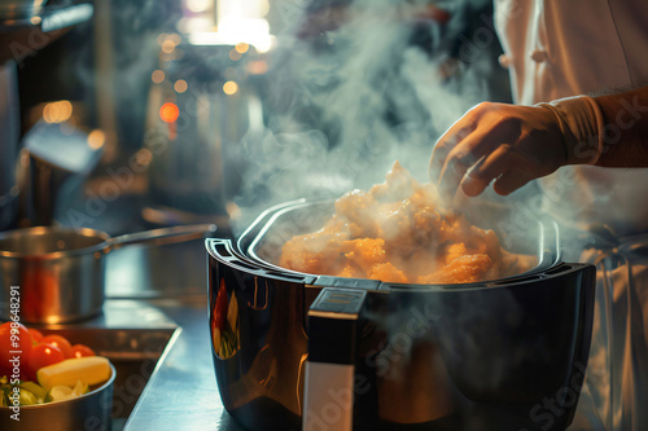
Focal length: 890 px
Q1. Tell which is farther away: the fried chicken piece at column 462, row 271 or pixel column 134, row 325.
A1. Pixel column 134, row 325 is further.

Q2. What's the straight distance from pixel column 603, row 64 over to the fried chicken piece at column 462, row 271 (cm)?
A2. 30.4 cm

Q3. Now determine: pixel column 421, row 216 or pixel column 567, row 370, which is farther from the camera?
A3. Looks like pixel column 421, row 216.

Q4. Between pixel column 567, row 370 and pixel column 134, row 325, how far is it (cm)?
A4. Close to 44.5 cm.

